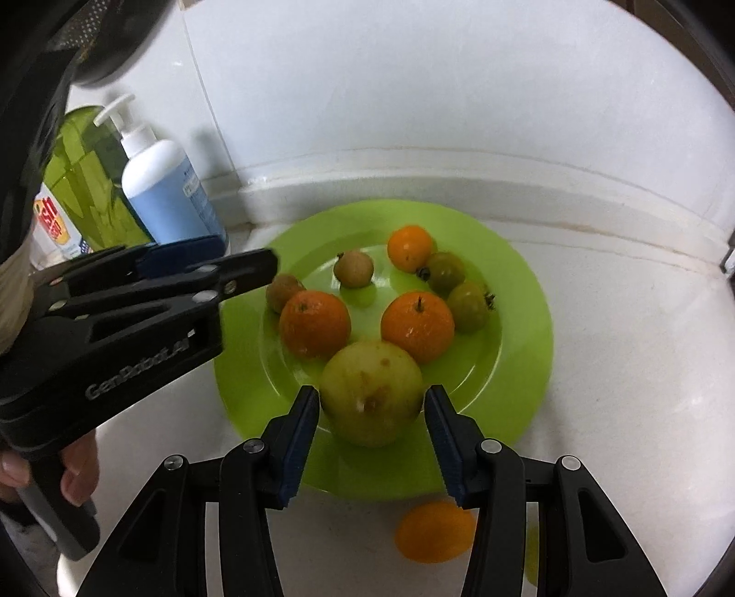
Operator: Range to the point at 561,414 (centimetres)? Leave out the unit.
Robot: 13.8
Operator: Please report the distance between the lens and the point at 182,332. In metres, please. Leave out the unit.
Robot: 0.064
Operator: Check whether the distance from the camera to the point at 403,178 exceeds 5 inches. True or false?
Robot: True.
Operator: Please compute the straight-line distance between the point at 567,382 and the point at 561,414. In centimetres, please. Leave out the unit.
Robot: 2.3
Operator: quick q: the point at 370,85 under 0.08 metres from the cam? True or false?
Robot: False.
